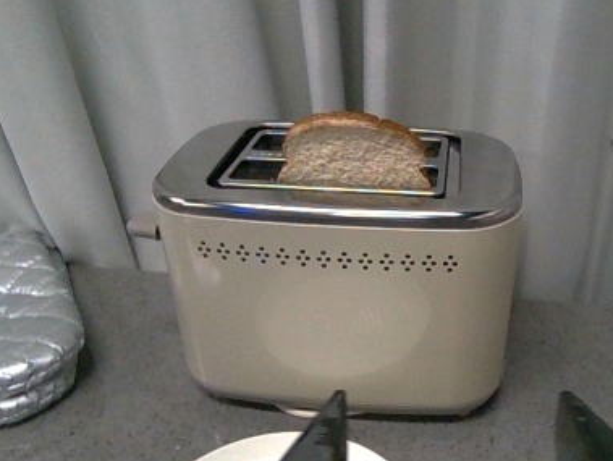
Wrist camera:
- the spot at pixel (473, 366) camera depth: 17.4 inches
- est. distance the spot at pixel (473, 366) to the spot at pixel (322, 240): 5.7 inches
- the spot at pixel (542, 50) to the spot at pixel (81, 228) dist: 19.0 inches
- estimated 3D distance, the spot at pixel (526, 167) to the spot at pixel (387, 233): 9.3 inches
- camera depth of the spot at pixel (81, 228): 27.5 inches
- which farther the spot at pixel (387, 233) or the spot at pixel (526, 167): The spot at pixel (526, 167)
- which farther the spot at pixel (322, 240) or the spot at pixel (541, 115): The spot at pixel (541, 115)
